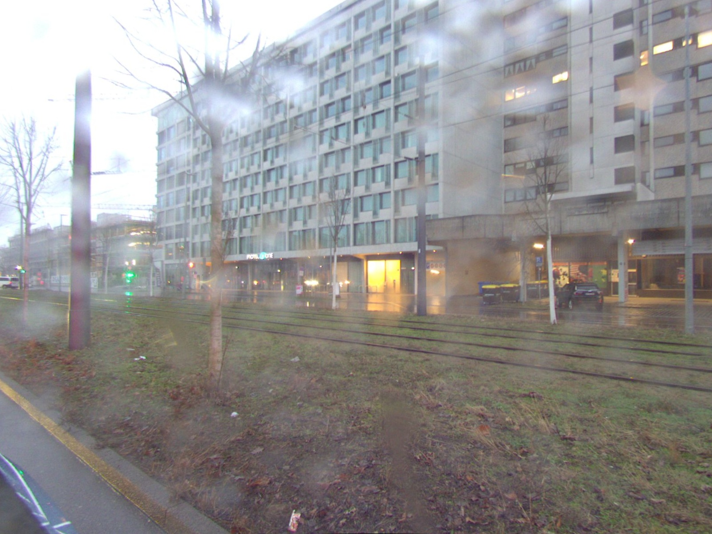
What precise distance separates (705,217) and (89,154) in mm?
31289

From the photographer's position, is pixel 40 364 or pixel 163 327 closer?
pixel 40 364

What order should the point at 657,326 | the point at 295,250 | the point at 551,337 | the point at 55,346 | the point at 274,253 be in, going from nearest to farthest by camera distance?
1. the point at 55,346
2. the point at 551,337
3. the point at 657,326
4. the point at 295,250
5. the point at 274,253

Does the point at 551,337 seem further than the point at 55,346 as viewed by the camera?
Yes

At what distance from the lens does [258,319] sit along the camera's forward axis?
15.4 metres

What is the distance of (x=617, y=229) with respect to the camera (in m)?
29.1

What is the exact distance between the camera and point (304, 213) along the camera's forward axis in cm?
5475

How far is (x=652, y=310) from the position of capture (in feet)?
83.1

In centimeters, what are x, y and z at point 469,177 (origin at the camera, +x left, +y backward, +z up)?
(-1147, -4399, 877)

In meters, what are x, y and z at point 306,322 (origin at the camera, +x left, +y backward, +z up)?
(1.57, -14.41, -1.72)

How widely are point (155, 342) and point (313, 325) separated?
182 inches

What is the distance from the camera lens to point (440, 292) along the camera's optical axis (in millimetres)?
47797

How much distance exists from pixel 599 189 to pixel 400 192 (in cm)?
1832

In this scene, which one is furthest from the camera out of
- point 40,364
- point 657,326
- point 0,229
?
point 0,229

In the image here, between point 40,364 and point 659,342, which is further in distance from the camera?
point 659,342

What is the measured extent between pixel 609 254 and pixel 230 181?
51238mm

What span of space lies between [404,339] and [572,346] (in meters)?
3.51

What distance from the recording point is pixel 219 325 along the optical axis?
13555 millimetres

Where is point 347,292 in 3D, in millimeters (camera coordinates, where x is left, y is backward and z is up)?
(889, -51996, -2952)

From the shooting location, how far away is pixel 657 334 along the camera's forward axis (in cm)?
1105

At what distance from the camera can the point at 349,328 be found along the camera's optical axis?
12604 millimetres

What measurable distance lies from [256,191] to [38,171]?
5014cm

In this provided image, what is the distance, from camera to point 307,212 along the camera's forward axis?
54.1 metres
